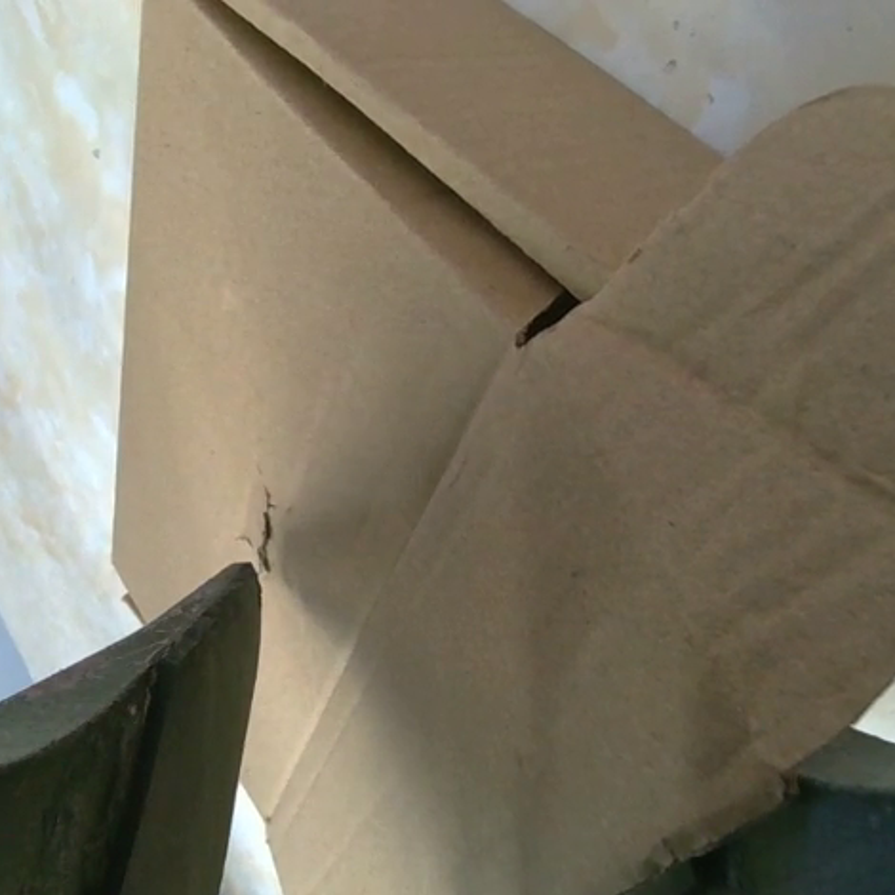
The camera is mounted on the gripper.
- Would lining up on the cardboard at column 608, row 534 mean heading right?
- yes
